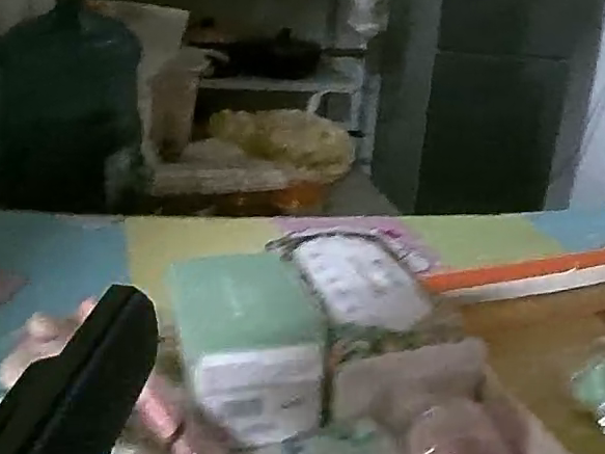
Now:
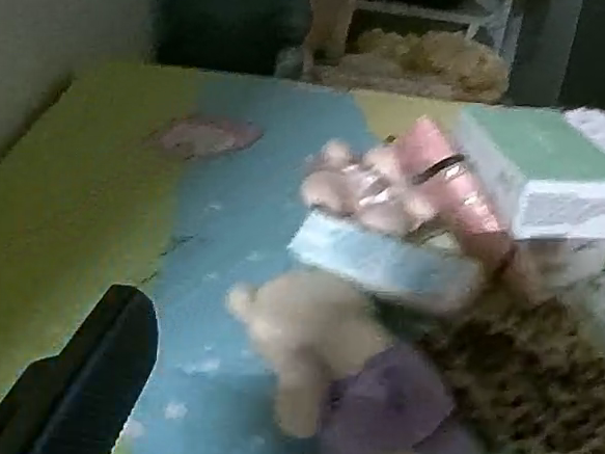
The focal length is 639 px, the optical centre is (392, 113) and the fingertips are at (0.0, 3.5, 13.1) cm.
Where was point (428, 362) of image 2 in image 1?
out of view
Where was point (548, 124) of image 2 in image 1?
[258, 272]
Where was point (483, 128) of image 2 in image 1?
[179, 290]
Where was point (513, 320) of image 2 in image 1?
out of view
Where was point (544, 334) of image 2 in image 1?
out of view
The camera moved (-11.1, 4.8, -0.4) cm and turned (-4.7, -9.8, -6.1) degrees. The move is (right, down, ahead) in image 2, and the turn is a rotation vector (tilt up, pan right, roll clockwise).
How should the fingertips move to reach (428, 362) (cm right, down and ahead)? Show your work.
Same point in image 1: out of view, so can't triangulate
Depth by eye ~ 20.5 cm
Right of the camera ~ 1.2 cm
Down from the camera ~ 8.4 cm
From the fingertips = (right, down, depth) - fingertips = (1.2, 8.4, 20.5) - (0.0, 3.5, 13.1) = (1.2, 4.9, 7.4) cm
If I closed now, would that point be between the fingertips? no
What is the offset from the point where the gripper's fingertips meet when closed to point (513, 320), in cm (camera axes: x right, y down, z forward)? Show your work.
Same point in image 1: out of view, so can't triangulate
Depth by eye ~ 23.4 cm
Right of the camera ~ 4.7 cm
Down from the camera ~ 8.0 cm
From the fingertips = (right, down, depth) - fingertips = (4.7, 8.0, 23.4) - (0.0, 3.5, 13.1) = (4.7, 4.5, 10.3) cm
If I closed now, would that point be between the fingertips? no
